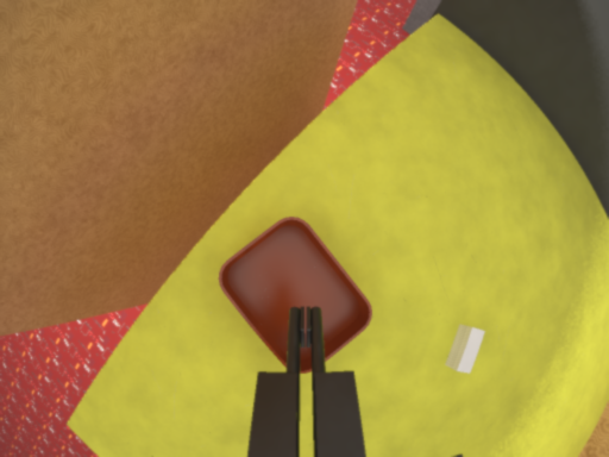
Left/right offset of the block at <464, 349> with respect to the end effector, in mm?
right: 190 mm
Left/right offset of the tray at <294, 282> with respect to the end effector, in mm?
left: 11 mm
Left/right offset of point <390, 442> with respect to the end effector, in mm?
right: 110 mm
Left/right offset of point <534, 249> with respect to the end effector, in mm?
right: 365 mm
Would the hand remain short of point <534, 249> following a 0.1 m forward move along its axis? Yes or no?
yes
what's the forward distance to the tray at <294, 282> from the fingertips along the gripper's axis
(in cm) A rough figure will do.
12 cm
